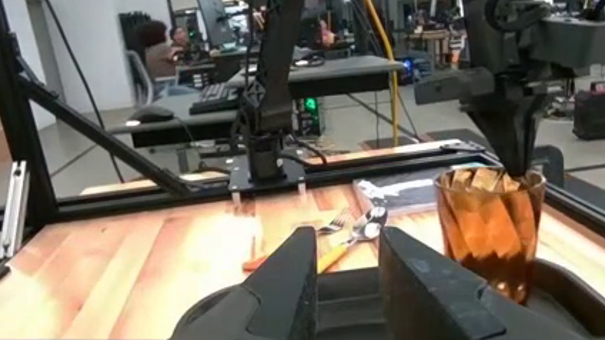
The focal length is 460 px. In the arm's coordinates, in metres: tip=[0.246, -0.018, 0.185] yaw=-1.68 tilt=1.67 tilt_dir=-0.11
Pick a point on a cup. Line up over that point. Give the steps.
Cup: pixel (492, 233)
Going straight down, the gripper lands: below the image
Gap right in the image ≈ 0.126 m
Gap up in the image ≈ 0.241 m
Image right, in the arm's axes = (cos(yaw), sin(yaw)) = (cos(-1.68), sin(-1.68)) = (-0.109, -0.994)
Image up, in the arm's axes = (-sin(yaw), cos(yaw)) = (0.994, -0.109)
Move = gap right * image right + gap up * image up = 0.126 * (-0.109, -0.994) + 0.241 * (0.994, -0.109) = (0.226, -0.152) m
Goal = tip + move = (0.246, -0.018) + (0.226, -0.152) = (0.472, -0.170) m
Distance to move = sqrt(0.226^2 + (-0.152)^2) = 0.272 m
Lined up already (within 0.02 m)? 0.272 >= 0.02, so no
